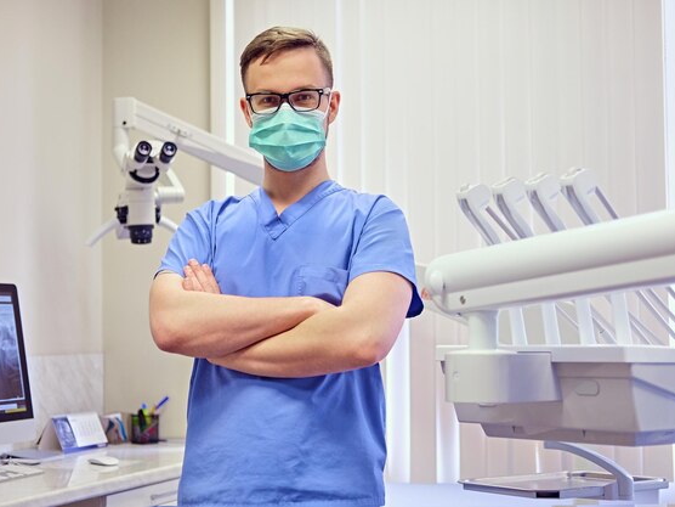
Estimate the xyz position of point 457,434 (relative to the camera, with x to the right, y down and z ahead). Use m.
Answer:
(0.38, 0.58, 3.13)

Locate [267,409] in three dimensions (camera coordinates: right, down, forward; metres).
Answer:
(-0.10, 0.22, 1.39)

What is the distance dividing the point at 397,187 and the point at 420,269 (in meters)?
0.56

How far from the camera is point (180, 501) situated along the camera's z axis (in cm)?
144

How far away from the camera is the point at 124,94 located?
140 inches

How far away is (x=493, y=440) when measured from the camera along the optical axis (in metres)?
3.09

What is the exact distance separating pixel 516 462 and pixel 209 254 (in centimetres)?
178

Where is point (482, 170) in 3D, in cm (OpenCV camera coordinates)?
(47, -27, 317)

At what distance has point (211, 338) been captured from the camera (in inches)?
56.3

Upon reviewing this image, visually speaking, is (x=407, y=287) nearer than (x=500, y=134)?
Yes

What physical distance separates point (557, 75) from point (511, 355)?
95.9 inches

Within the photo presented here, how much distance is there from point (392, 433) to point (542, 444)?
0.48m

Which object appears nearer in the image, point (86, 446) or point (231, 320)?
point (231, 320)

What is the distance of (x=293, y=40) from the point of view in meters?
1.52

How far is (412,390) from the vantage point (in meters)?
3.17

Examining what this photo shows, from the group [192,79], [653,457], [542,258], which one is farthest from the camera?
[192,79]

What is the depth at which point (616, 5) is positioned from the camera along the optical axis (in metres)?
3.11

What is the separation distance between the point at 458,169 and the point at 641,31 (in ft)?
2.35

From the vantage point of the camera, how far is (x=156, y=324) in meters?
1.52

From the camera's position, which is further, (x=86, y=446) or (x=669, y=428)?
(x=86, y=446)

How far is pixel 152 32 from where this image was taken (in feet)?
11.7

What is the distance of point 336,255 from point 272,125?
0.76 ft

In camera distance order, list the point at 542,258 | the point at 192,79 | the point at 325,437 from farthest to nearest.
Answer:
1. the point at 192,79
2. the point at 325,437
3. the point at 542,258
